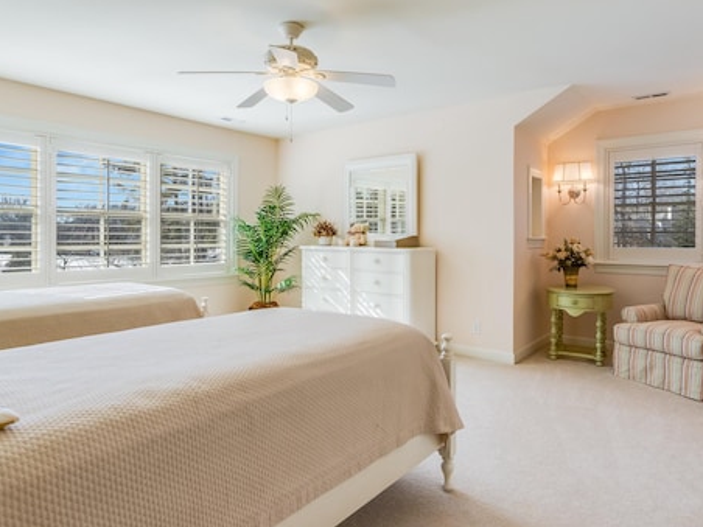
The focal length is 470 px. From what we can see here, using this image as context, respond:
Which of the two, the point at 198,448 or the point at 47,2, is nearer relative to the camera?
the point at 198,448

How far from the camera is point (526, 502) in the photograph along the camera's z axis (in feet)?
7.23

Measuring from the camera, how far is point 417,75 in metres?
3.75

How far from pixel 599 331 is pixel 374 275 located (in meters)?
2.22

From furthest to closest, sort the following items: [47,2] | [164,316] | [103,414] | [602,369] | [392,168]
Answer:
[392,168] → [602,369] → [164,316] → [47,2] → [103,414]

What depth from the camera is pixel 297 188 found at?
6.13 m

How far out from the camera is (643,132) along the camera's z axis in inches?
178

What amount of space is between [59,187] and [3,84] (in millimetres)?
941

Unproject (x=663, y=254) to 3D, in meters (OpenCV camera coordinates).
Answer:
(3.07, -0.10, 4.48)

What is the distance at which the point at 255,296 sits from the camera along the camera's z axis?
6214 millimetres

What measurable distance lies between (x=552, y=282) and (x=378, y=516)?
383 centimetres

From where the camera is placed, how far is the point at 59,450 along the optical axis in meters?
1.09

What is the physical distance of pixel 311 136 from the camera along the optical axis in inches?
234

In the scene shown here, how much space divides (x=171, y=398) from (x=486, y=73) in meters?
3.43

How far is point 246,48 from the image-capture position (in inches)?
128

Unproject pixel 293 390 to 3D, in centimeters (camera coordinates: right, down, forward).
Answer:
(-19, 42, 159)

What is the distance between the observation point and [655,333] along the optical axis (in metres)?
3.64

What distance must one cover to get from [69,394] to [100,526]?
403 mm

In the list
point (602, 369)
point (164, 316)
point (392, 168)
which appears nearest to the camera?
point (164, 316)

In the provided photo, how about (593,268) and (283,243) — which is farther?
(283,243)

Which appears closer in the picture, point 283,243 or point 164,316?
point 164,316

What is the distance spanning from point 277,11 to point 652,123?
12.6ft

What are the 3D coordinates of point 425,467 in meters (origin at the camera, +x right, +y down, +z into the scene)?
(0.40, 1.09, 2.57)
